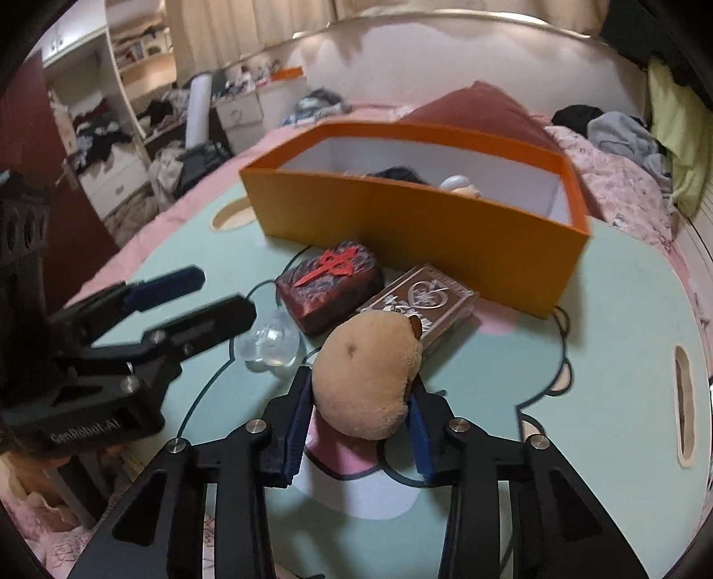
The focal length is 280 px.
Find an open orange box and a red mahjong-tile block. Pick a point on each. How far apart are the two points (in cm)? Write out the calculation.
Open orange box: pixel (428, 222), depth ≈ 13.9 cm
Red mahjong-tile block: pixel (332, 278), depth ≈ 15.0 cm
Offset in the image plane ≈ 5.9 cm
Depth offset = 15.0 - 13.9 = 1.1 cm
Straight-line distance = √(offset in the image plane² + depth offset²) = √(5.9² + 1.1²) = 6.0 cm
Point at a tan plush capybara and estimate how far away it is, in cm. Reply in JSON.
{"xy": [370, 379], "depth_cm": 9.4}
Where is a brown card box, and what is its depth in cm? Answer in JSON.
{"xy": [424, 303], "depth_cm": 13.9}
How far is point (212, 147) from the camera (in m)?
1.367
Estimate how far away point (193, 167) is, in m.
1.349
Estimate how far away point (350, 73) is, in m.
1.123
